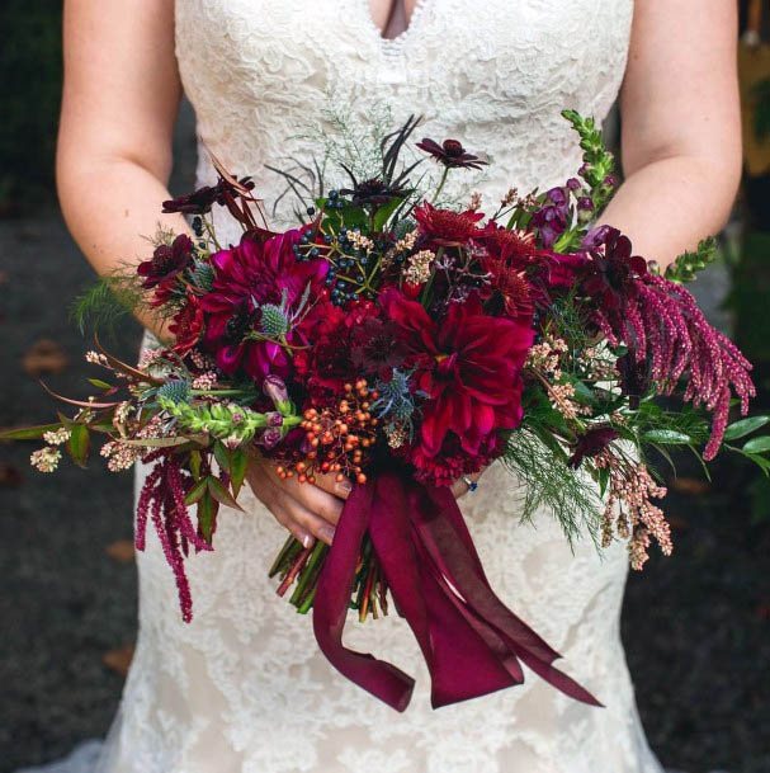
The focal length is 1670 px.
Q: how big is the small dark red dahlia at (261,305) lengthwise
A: 11.2 cm
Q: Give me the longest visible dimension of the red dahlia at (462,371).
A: 13.0 cm
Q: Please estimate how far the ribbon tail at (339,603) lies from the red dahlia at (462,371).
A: 21.2 cm
